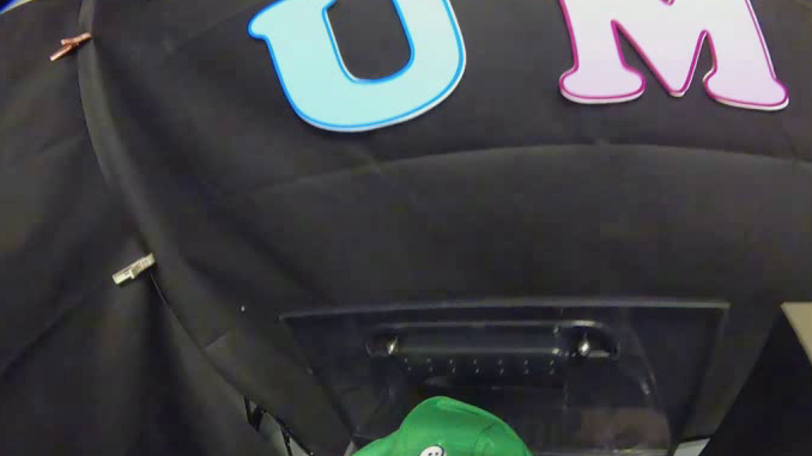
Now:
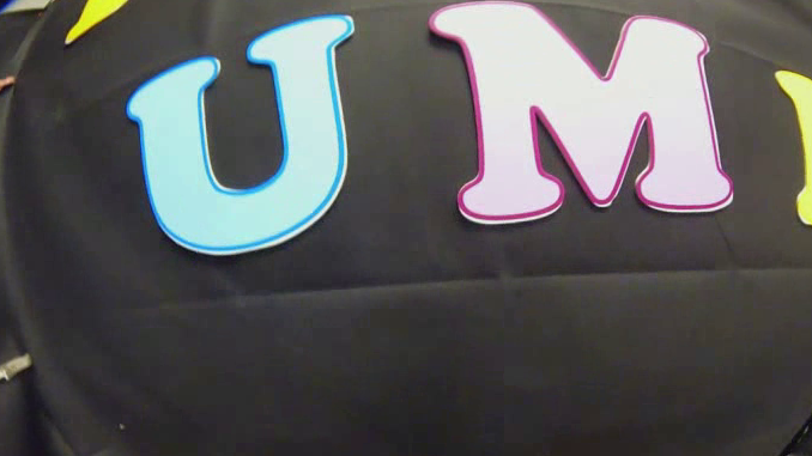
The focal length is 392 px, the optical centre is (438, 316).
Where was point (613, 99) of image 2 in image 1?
[677, 18]
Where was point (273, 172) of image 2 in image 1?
[402, 65]
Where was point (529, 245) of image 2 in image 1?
[620, 121]
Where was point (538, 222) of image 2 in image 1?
[626, 103]
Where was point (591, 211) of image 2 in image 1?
[668, 98]
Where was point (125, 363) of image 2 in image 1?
[257, 239]
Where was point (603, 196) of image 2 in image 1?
[677, 88]
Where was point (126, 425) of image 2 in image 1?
[251, 300]
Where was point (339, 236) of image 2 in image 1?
[462, 111]
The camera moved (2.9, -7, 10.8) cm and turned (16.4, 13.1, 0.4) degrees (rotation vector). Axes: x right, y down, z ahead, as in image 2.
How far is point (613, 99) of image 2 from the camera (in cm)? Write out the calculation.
Match in image 1: (677, 18)
Lens distortion: too large to triangulate
Depth ≈ 34.9 cm
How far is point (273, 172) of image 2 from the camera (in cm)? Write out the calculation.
Match in image 1: (402, 65)
Lens distortion: too large to triangulate
Depth ≈ 38.9 cm
